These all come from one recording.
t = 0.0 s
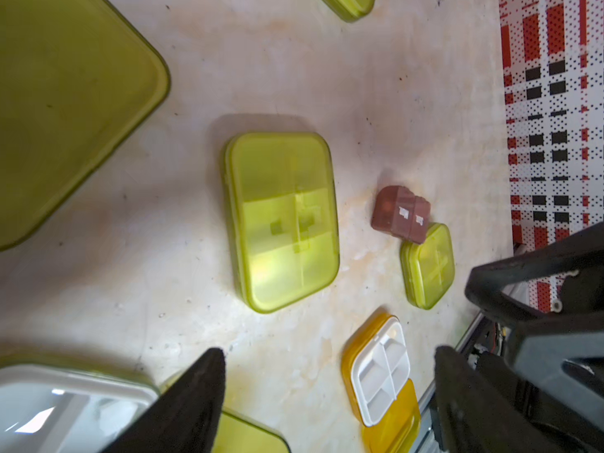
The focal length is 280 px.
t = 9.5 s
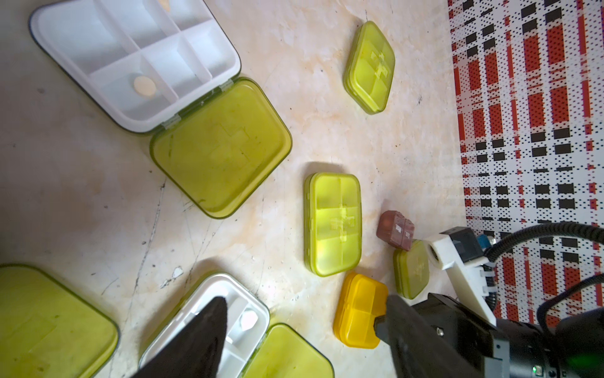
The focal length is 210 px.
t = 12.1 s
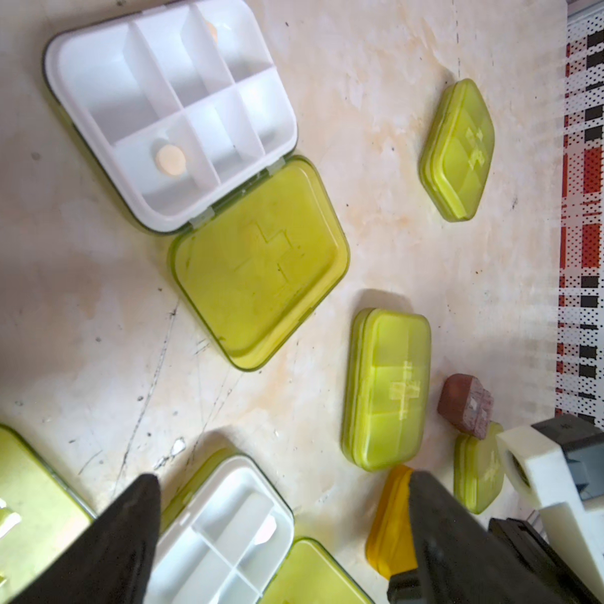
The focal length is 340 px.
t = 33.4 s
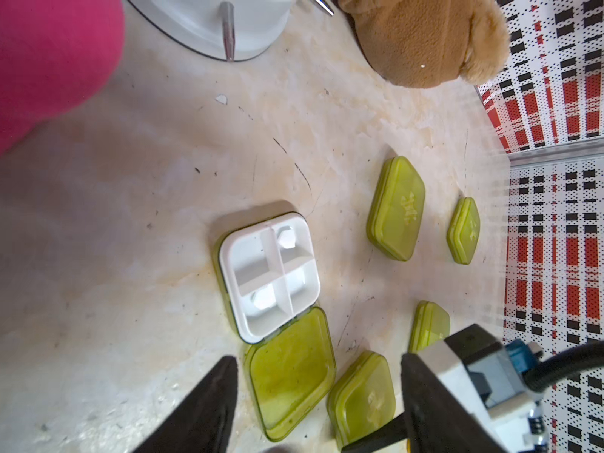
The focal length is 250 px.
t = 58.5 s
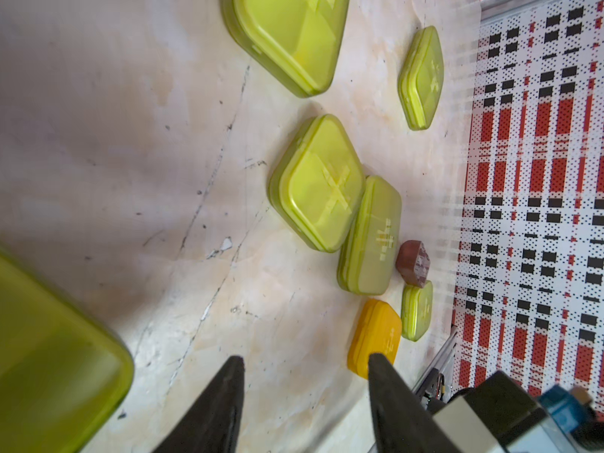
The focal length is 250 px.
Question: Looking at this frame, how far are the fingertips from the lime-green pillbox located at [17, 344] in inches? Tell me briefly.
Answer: approx 3.3 inches

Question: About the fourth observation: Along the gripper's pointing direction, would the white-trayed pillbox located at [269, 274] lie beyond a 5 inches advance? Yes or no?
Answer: No

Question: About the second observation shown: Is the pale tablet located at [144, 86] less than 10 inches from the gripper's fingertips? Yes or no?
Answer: Yes

